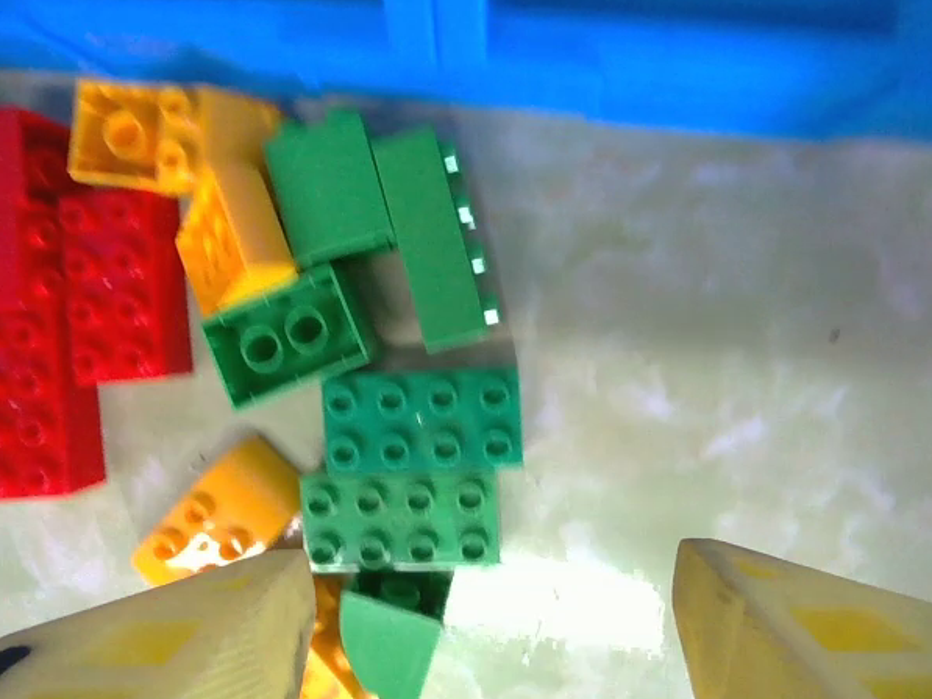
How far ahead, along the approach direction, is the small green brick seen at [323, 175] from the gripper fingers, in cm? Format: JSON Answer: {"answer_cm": 11.6}
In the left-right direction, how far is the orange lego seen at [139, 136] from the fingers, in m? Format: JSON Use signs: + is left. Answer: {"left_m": 0.114}
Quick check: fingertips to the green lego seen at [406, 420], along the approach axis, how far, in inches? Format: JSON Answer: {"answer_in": 3.7}
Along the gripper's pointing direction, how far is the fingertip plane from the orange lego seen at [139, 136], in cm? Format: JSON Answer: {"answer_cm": 13.7}
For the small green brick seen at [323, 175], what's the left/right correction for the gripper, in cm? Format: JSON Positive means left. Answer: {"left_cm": 4.9}
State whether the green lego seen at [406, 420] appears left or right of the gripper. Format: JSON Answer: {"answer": "left"}
